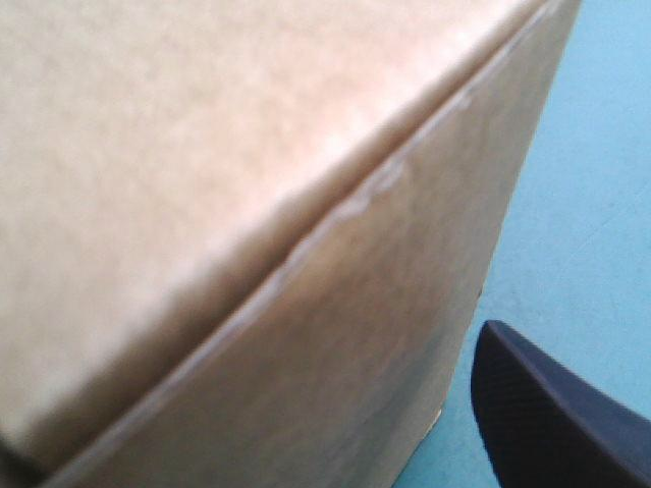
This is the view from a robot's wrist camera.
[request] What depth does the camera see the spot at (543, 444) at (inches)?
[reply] Around 3.5 in.
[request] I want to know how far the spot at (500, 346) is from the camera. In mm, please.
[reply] Around 106 mm.
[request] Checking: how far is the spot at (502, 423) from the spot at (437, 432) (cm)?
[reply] Around 12.0 cm.
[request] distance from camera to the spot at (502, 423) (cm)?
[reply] Around 10.6 cm.
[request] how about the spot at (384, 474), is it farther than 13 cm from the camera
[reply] Yes.
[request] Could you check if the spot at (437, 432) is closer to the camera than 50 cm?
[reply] Yes.
